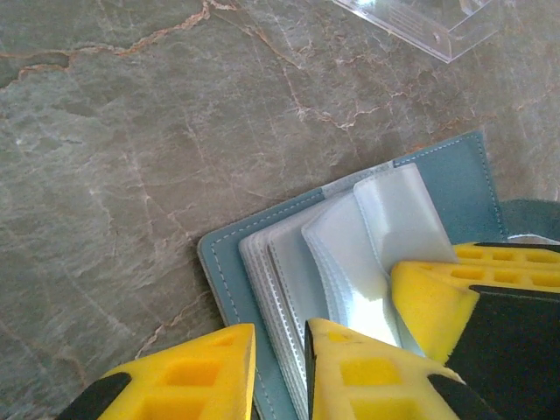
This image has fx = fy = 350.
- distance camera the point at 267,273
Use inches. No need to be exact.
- About 4 in
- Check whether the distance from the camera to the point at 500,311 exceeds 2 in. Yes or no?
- Yes
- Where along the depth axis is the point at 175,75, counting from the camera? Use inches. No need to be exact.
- About 4 in
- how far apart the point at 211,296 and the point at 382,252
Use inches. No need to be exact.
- About 3 in
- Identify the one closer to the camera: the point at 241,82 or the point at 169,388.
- The point at 169,388
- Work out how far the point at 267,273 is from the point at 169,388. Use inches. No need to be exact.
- About 2 in
